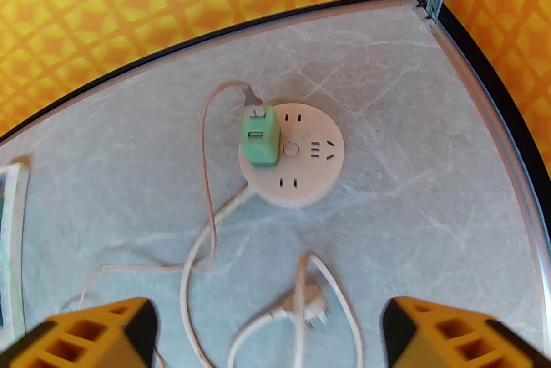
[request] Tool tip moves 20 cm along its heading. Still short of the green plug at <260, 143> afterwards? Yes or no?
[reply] no
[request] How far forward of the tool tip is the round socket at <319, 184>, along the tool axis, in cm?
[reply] 16.8 cm
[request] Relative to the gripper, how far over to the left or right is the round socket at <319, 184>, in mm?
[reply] right by 48 mm
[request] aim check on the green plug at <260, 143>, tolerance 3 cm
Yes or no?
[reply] yes
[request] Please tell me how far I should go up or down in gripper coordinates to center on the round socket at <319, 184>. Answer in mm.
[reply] down by 60 mm
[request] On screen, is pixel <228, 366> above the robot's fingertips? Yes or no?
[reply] no
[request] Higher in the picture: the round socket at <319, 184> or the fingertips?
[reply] the round socket at <319, 184>
